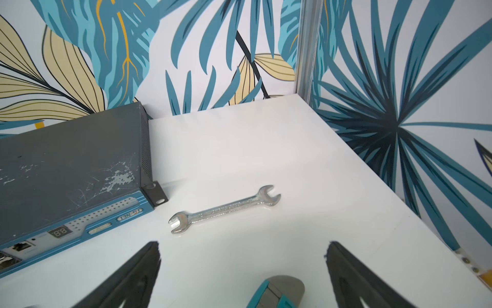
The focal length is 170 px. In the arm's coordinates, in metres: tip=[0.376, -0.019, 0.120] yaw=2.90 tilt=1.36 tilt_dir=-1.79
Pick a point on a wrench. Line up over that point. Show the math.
Wrench: pixel (225, 209)
Spot straight below the gripper: (254, 301)
Error right in the picture: about -0.036 m
Error up in the picture: about 0.097 m
Picture right, in the arm's axes = (cos(yaw), sin(yaw)) = (cos(2.90), sin(2.90)) = (-0.971, 0.239)
Picture up, in the arm's axes = (-sin(yaw), cos(yaw)) = (-0.239, -0.971)
Move = error right * picture right + error up * picture up = -0.036 * (-0.971, 0.239) + 0.097 * (-0.239, -0.971) = (0.012, -0.103) m
Goal = tip + move = (0.376, -0.019) + (0.012, -0.103) = (0.388, -0.122) m
Length of the move = sqrt(0.012^2 + (-0.103)^2) = 0.104 m
Lined up to begin with (within 0.02 m)? 0.104 >= 0.02, so no
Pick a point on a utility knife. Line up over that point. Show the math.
Utility knife: pixel (277, 292)
Spot straight below the gripper: (254, 301)
Error right in the picture: about 0.020 m
Error up in the picture: about 0.005 m
Picture right, in the arm's axes = (cos(yaw), sin(yaw)) = (cos(2.90), sin(2.90)) = (-0.971, 0.239)
Picture up, in the arm's axes = (-sin(yaw), cos(yaw)) = (-0.239, -0.971)
Move = error right * picture right + error up * picture up = 0.020 * (-0.971, 0.239) + 0.005 * (-0.239, -0.971) = (-0.021, 0.000) m
Goal = tip + move = (0.376, -0.019) + (-0.021, 0.000) = (0.355, -0.019) m
Length of the move = sqrt((-0.021)^2 + 0.000^2) = 0.021 m
Lined up to begin with (within 0.02 m)? 0.021 >= 0.02, so no
